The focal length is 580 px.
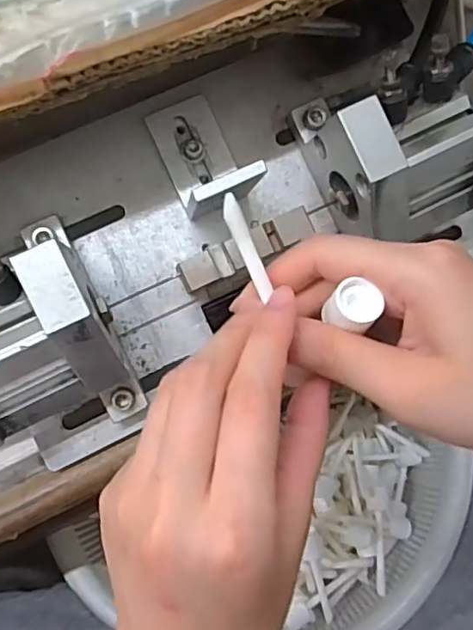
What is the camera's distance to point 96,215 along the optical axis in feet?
1.012

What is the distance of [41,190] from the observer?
309mm

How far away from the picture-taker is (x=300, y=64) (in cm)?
32.1

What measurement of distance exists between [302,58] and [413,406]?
0.702 ft

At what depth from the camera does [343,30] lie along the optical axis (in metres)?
0.290

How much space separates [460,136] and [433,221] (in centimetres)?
4.7

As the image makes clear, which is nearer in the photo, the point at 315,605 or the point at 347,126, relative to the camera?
the point at 347,126

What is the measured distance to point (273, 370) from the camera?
191 millimetres

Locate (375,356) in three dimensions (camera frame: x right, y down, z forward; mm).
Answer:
(49, 14, 208)

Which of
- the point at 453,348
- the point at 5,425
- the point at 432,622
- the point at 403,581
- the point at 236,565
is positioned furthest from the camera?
the point at 403,581

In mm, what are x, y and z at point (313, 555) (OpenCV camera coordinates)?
(61, 190, 476)

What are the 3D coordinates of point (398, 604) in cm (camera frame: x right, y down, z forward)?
(12.5, 22.2, 46.3)

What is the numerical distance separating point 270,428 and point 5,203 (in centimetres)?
20.7

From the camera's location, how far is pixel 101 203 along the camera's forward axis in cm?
30.9

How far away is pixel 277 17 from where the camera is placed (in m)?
0.233

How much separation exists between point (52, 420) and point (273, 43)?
241 mm

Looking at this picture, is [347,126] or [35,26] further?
[347,126]

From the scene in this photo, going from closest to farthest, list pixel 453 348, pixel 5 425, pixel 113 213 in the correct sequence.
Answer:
pixel 453 348 < pixel 5 425 < pixel 113 213

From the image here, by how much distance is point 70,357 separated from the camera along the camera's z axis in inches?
10.06

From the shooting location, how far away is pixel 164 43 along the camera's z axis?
0.731ft

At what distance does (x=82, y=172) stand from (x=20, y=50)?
0.106 meters

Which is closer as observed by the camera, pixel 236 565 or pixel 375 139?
pixel 236 565
